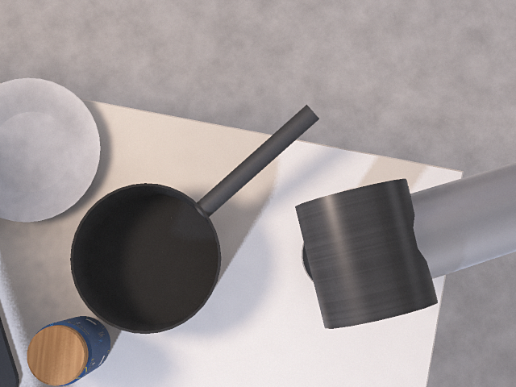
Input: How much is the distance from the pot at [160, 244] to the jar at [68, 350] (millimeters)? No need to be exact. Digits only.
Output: 206
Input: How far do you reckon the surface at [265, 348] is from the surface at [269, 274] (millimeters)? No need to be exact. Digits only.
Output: 91
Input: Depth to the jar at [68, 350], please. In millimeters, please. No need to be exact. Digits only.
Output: 916
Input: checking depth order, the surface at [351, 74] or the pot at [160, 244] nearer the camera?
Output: pot at [160, 244]
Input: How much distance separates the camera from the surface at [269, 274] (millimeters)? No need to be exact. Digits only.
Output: 1078
